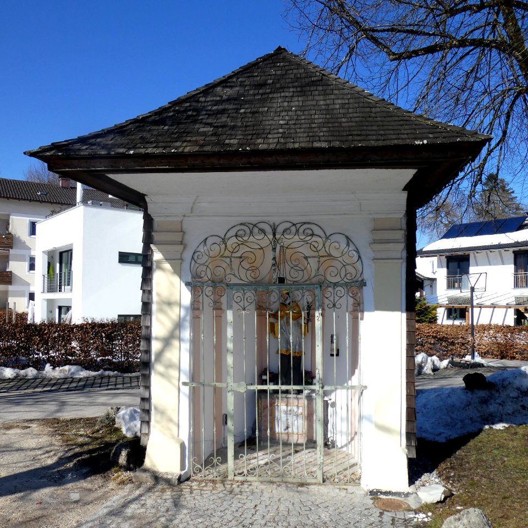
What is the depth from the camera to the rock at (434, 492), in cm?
455.5
